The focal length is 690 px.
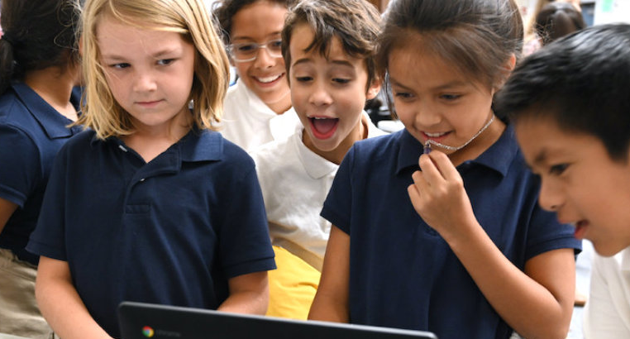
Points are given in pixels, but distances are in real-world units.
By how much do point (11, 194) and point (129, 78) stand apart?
392 millimetres

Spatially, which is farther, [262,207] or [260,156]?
[260,156]

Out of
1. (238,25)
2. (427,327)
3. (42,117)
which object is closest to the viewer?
(427,327)

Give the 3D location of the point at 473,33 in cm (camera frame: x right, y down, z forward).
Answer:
(25, -21, 108)

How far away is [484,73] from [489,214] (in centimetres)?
22

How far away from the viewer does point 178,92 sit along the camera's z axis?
1.17 metres

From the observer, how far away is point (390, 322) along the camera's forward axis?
1.10m

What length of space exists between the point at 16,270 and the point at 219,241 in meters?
0.55

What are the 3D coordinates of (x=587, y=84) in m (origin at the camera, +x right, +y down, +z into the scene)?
(0.34, -0.10, 0.85)

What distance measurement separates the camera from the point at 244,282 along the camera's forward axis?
3.90 feet

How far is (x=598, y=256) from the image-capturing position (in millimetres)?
1057

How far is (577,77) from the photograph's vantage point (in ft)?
2.80

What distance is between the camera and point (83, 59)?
125 centimetres

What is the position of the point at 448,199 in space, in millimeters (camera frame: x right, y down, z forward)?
(195, 44, 1001)

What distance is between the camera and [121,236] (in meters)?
1.14

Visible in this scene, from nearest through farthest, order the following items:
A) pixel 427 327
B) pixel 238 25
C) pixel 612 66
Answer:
pixel 612 66
pixel 427 327
pixel 238 25

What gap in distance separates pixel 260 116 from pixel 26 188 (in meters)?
0.73

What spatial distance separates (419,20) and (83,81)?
758mm

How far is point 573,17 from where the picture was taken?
296 cm

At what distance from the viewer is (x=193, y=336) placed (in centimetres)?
74

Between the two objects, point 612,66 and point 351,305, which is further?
point 351,305

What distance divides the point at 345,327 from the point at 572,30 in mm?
2561
